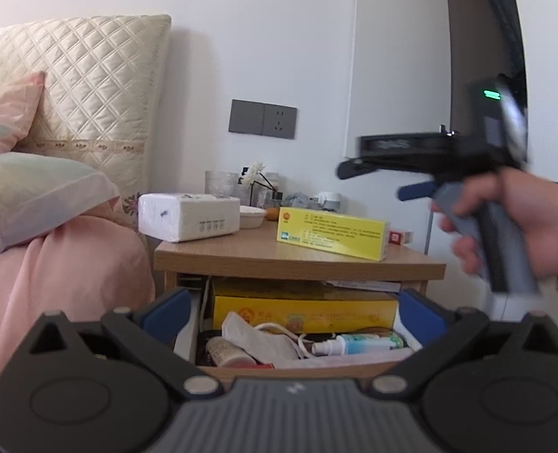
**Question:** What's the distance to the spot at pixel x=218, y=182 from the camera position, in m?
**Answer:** I'd estimate 0.706 m.

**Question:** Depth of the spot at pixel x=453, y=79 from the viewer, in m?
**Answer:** Depth: 0.856 m.

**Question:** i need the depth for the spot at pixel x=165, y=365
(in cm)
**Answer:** 6.8 cm.

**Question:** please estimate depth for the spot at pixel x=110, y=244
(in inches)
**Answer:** 18.9 in from the camera.

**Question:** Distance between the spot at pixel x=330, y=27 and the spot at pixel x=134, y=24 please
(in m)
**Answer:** About 0.542 m.

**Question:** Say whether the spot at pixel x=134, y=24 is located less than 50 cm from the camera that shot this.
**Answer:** no

